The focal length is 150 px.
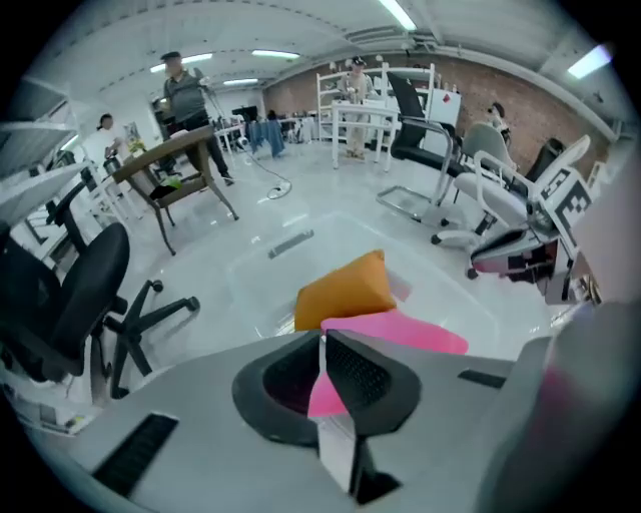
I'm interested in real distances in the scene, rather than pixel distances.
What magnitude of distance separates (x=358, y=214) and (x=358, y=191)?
423 mm

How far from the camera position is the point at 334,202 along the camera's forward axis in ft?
3.887

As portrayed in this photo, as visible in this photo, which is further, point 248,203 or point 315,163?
point 315,163

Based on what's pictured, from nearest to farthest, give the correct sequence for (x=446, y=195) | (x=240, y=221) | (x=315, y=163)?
(x=240, y=221) → (x=446, y=195) → (x=315, y=163)

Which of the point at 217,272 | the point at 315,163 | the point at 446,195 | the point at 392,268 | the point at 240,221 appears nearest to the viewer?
the point at 392,268

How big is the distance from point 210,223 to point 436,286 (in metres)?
1.428

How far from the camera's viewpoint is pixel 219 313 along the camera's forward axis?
55.9 cm

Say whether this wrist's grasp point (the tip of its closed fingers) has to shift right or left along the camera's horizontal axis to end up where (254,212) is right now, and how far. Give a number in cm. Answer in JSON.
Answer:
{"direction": "left", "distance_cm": 53.7}

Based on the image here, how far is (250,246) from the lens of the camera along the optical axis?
0.843 meters

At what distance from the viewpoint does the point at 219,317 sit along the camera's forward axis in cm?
54.6

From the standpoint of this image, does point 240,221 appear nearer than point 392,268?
No

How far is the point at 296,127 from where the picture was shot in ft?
12.516

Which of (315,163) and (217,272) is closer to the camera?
(217,272)

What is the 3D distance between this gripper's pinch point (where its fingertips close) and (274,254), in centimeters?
38.6

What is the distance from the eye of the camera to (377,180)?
62.27 inches

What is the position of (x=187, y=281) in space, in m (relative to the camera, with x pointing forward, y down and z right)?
(0.669, 0.145, -0.744)

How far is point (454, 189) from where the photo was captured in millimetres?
1576

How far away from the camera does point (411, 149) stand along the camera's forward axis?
836 millimetres

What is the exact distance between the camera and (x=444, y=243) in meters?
0.829

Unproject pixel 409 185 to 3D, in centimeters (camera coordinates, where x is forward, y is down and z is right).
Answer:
(152.2, -79.9, 100.0)

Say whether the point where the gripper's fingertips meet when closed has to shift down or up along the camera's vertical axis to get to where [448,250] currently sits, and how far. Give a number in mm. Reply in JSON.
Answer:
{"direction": "up", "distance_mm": 78}

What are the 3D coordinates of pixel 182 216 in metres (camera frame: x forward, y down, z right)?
(1.164, -0.378, -1.386)

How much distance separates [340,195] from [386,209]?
1.367ft

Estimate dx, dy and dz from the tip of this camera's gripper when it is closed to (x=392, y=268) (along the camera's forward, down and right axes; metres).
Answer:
(0.346, -0.011, 0.213)

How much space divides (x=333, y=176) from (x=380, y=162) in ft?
3.993

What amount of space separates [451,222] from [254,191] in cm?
177.5

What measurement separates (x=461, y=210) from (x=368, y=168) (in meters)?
1.316
